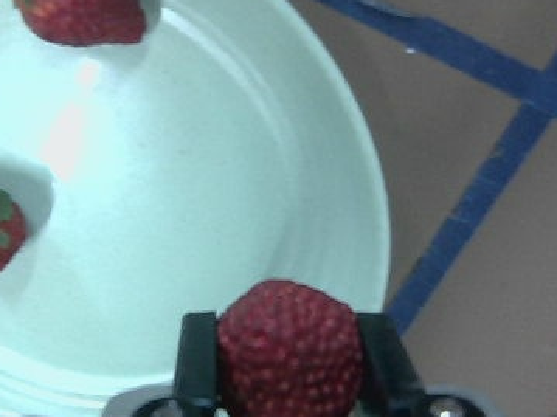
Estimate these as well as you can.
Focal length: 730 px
- How far forward is the plate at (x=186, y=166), measured from the fingertips along where the gripper points?
a) 5.8 inches b) 2.7 inches
- b
- Report the horizontal and vertical correction that brings the gripper in line with the plate.
a) 1.1 inches to the right / 1.2 inches down b) 1.1 inches to the left / 1.2 inches down c) 1.1 inches to the left / 1.2 inches up d) 1.1 inches to the right / 1.2 inches up
- c
